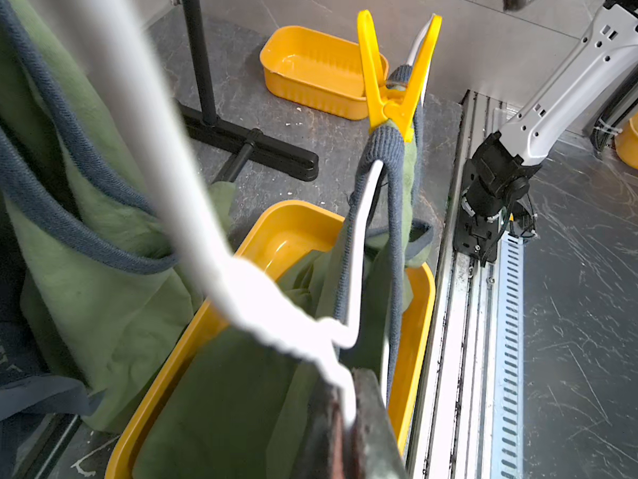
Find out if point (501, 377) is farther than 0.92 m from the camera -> nope
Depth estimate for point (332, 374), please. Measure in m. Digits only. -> 0.083
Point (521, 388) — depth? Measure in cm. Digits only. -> 48.2
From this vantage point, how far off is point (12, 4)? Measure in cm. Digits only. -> 14.2
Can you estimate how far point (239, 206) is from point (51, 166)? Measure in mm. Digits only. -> 389
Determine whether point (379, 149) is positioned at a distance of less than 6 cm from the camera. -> nope
